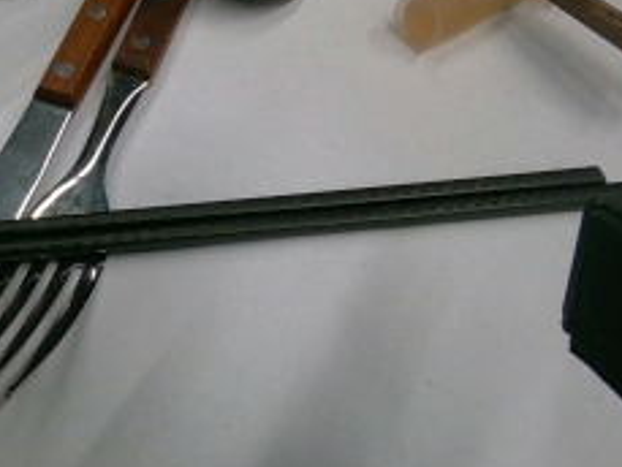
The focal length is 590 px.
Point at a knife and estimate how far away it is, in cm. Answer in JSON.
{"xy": [6, 188], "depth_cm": 15.8}
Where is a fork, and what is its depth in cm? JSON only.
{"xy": [74, 196], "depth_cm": 16.1}
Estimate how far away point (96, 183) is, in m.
0.17
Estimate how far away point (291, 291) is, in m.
0.15
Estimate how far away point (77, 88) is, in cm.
17.7
